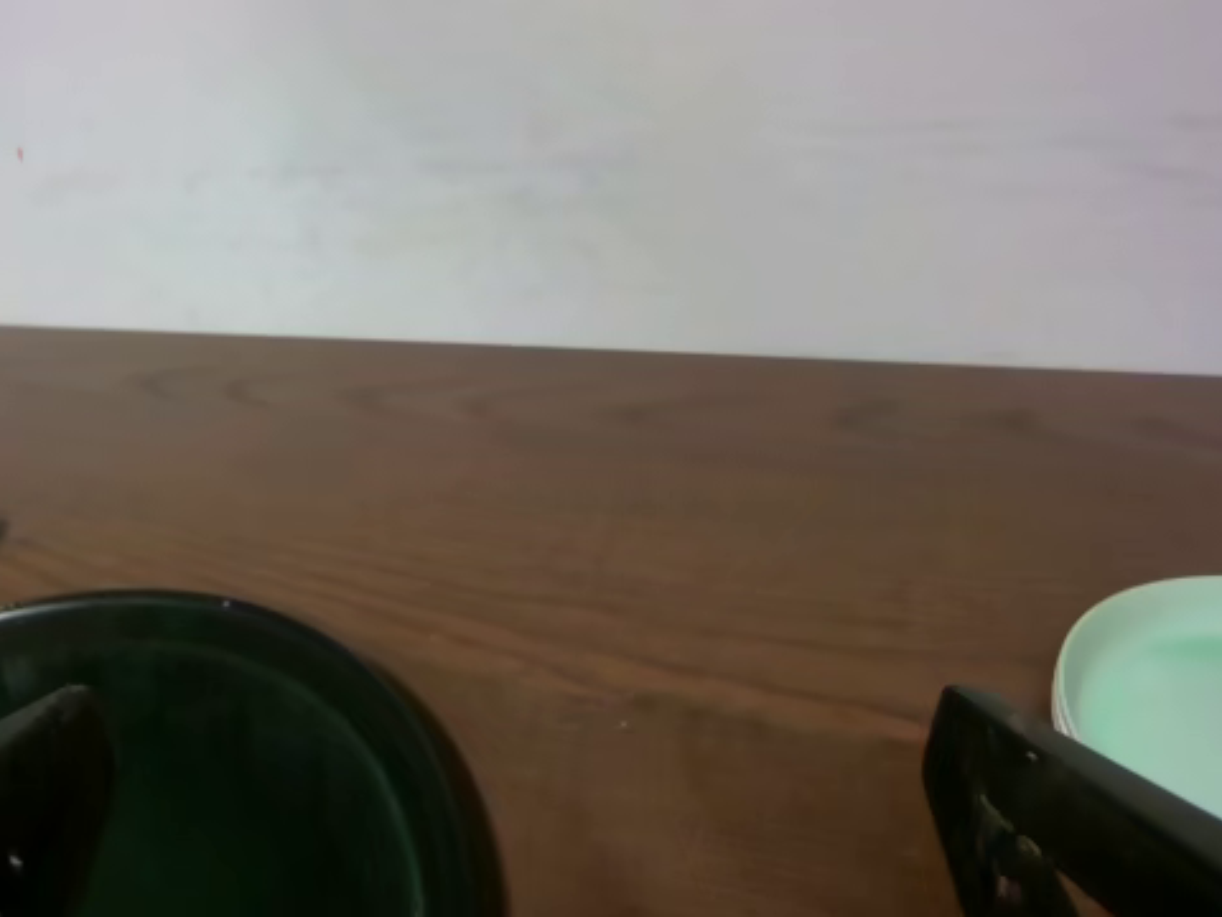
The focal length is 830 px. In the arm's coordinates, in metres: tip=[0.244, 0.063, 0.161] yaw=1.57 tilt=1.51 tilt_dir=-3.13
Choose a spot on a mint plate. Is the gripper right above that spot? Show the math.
Mint plate: pixel (1200, 701)
Where the gripper would land: below the picture
Gap right in the picture ~ 0.226 m
Gap up in the picture ~ 0.149 m
Picture right, in the arm's axes = (cos(yaw), sin(yaw)) = (cos(1.57), sin(1.57)) = (0.001, 1.000)
Picture up, in the arm's axes = (-sin(yaw), cos(yaw)) = (-1.000, 0.001)
Move = gap right * picture right + gap up * picture up = 0.226 * (0.001, 1.000) + 0.149 * (-1.000, 0.001) = (-0.149, 0.226) m
Target = tip + move = (0.244, 0.063) + (-0.149, 0.226) = (0.095, 0.289) m
Distance to move = sqrt((-0.149)**2 + 0.226**2) = 0.271 m
Lined up (within 0.02 m)? 0.271 >= 0.02, so no
